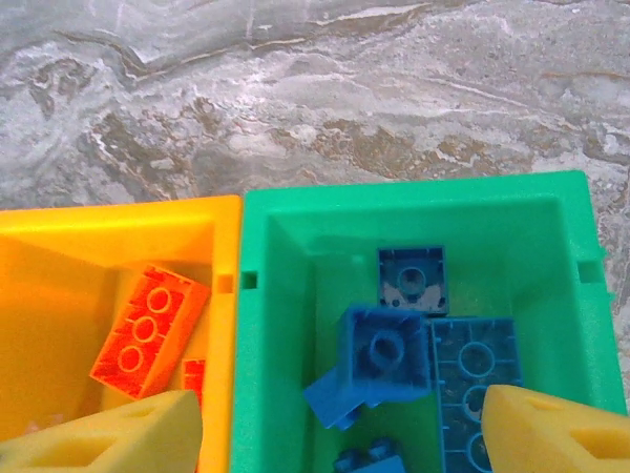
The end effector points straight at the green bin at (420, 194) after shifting 3 centimeters right and 3 centimeters up.
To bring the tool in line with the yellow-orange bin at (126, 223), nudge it left.
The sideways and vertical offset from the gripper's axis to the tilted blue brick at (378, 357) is 2 centimeters right and 3 centimeters down.
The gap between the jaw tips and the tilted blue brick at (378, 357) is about 7 centimeters.
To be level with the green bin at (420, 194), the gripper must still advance 7 centimeters.
